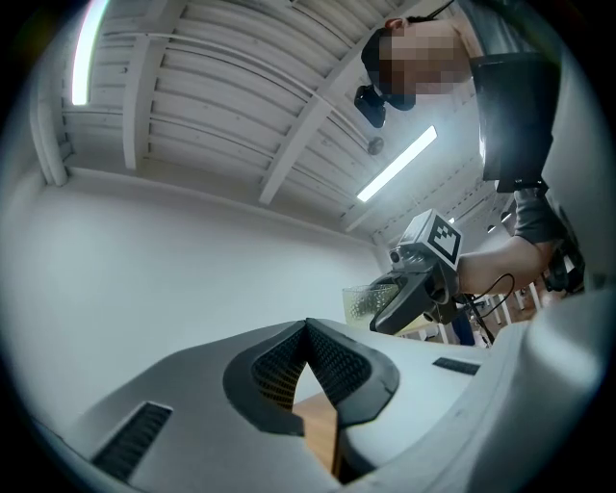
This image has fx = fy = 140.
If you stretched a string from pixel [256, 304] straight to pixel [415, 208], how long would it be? 307.7 cm
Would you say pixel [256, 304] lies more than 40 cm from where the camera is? Yes
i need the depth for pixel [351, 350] 6.9 cm
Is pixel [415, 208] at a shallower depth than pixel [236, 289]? No
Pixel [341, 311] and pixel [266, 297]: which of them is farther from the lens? Pixel [341, 311]
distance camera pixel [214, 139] 101.7 cm
